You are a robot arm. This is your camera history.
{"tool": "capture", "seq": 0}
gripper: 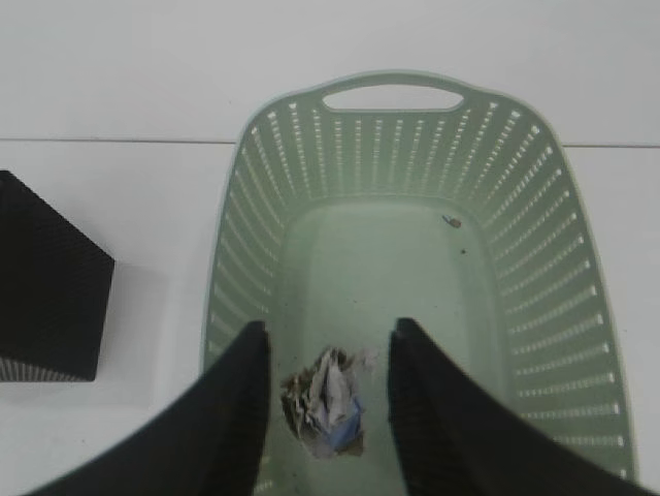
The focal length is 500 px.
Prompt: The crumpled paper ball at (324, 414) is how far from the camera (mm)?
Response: approx. 256 millimetres

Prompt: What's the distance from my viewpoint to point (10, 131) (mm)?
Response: approx. 351 millimetres

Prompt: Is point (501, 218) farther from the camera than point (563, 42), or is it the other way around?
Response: point (563, 42)

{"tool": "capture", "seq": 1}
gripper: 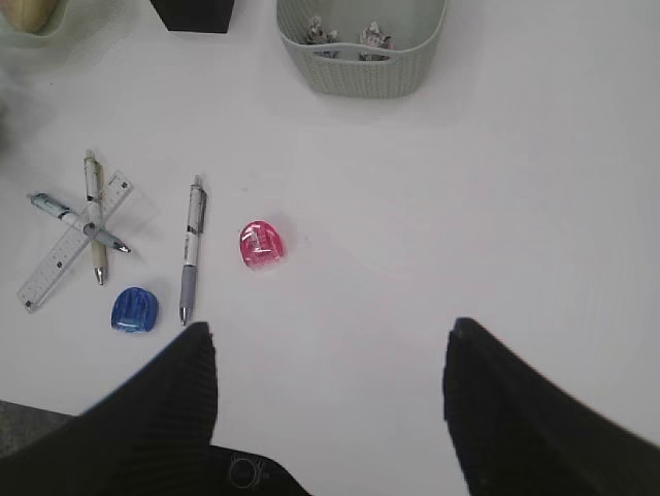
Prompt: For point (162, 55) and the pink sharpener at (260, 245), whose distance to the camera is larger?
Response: point (162, 55)

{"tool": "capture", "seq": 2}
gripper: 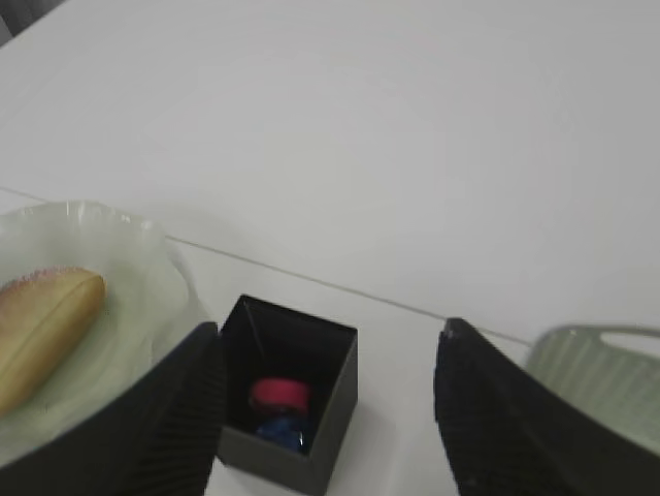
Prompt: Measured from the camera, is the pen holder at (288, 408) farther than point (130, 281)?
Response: nope

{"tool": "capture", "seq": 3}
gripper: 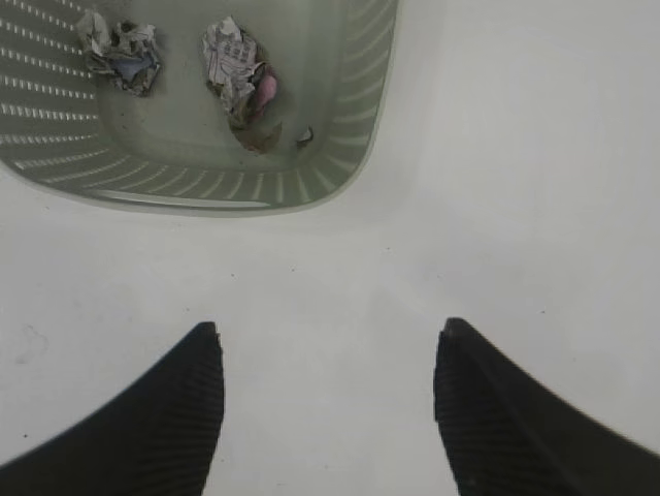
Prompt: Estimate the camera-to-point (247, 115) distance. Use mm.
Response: approx. 256 millimetres

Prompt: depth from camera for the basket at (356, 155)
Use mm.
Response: approx. 200 millimetres

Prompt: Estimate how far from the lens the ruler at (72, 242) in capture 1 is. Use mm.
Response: approx. 492 millimetres

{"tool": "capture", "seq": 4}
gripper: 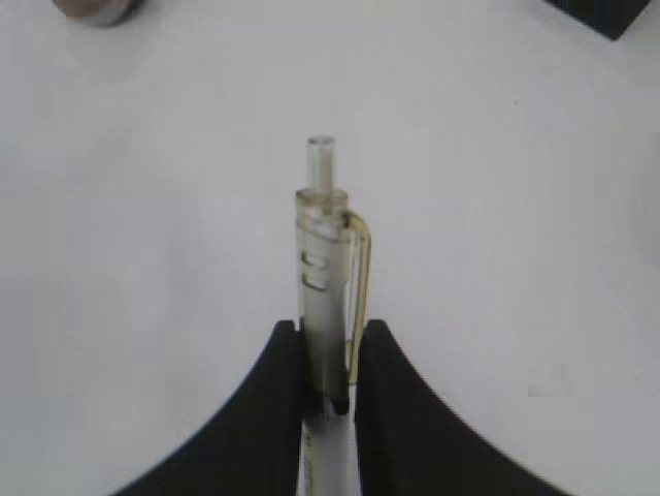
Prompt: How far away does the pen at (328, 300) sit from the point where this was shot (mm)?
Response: approx. 110 millimetres

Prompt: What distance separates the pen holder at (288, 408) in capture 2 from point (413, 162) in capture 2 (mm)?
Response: approx. 293 millimetres

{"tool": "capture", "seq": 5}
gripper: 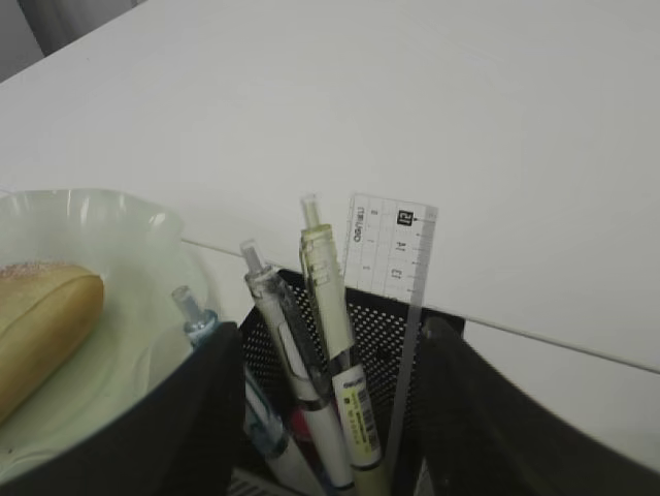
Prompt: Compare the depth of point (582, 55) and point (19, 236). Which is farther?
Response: point (582, 55)

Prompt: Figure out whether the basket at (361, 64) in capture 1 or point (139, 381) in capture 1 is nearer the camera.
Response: point (139, 381) in capture 1

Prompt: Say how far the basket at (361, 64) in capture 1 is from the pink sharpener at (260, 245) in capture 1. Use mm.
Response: approx. 186 millimetres

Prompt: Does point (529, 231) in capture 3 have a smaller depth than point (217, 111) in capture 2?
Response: yep

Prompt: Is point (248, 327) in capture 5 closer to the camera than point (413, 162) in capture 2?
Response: yep

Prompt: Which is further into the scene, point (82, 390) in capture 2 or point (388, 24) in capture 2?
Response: point (388, 24) in capture 2

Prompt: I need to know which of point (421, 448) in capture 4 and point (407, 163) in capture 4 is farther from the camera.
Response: point (407, 163) in capture 4

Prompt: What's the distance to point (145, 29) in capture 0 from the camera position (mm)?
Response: approx. 387 millimetres

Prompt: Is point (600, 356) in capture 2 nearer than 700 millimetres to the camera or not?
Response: yep

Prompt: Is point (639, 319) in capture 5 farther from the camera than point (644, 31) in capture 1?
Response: nope

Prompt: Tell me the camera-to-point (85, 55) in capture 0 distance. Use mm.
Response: approx. 377 millimetres

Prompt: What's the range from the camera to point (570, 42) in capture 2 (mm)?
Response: approx. 633 millimetres

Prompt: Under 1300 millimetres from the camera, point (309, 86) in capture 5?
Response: yep

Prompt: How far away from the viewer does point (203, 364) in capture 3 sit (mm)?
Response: approx. 99 millimetres

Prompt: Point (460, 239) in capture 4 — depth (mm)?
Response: approx. 260 millimetres

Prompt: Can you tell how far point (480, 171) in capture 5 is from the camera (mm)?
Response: approx. 409 millimetres

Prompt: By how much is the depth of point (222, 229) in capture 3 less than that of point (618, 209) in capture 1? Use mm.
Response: 171 millimetres

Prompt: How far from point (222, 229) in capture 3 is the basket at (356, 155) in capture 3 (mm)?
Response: approx. 113 millimetres

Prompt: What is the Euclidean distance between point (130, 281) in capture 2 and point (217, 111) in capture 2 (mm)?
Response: approx. 244 millimetres

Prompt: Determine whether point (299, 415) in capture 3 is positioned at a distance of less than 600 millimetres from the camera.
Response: yep

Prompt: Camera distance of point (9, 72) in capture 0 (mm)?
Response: approx. 372 millimetres

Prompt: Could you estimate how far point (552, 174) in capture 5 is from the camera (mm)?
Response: approx. 398 millimetres

